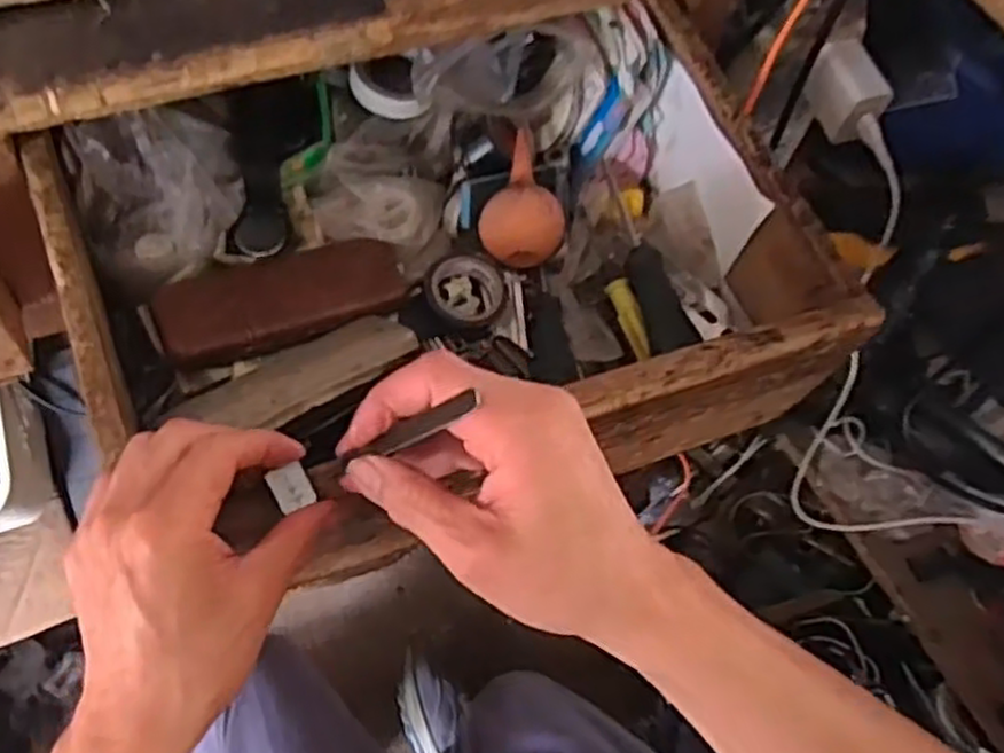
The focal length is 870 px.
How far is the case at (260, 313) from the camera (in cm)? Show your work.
Edges: (154, 333), (399, 265)
True size ≈ 15.0 cm
Apparent size = √((399 − 154)² + (333 − 265)²) = 254 px
Depth = focal length × true size / apparent size = 870 × 15.0 / 254 = 51.4 cm
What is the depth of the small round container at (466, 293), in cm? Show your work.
Edges: (424, 294), (509, 294)
True size ≈ 5.3 cm
Apparent size = 509 − 424 = 85 px
Depth = focal length × true size / apparent size = 870 × 5.3 / 85 = 54.2 cm
